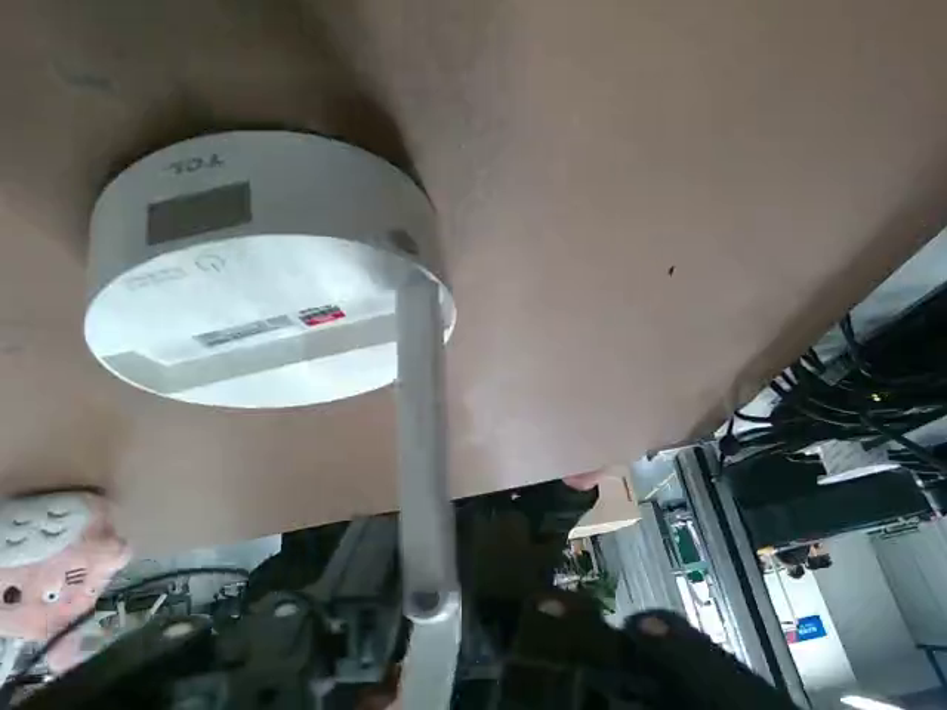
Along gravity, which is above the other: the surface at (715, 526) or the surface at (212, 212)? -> surface at (715, 526)
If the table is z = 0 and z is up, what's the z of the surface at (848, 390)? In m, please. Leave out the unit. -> 0.027
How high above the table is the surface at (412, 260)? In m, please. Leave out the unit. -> 0.036
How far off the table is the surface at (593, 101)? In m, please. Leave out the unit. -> 0.000
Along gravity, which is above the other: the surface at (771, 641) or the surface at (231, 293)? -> surface at (771, 641)
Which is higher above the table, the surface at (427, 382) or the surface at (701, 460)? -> surface at (427, 382)
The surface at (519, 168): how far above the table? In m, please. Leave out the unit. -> 0.000
